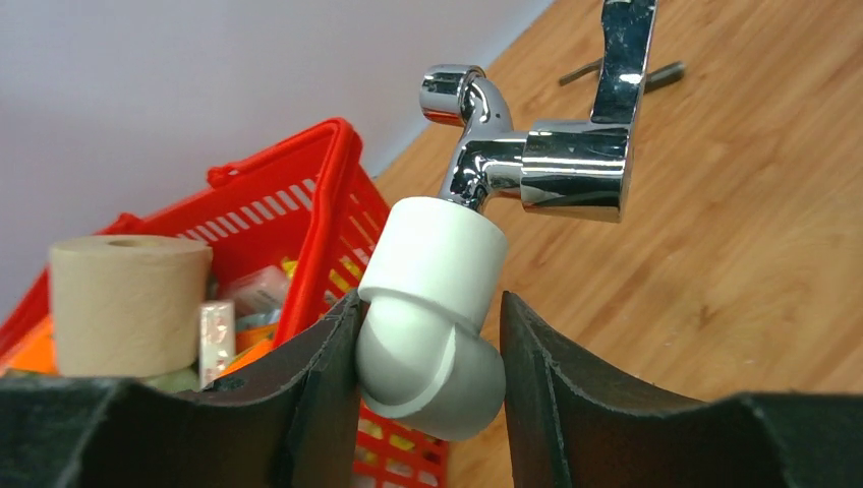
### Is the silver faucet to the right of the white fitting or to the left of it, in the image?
right

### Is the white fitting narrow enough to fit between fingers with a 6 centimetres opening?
yes

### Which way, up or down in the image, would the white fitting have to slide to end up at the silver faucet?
up

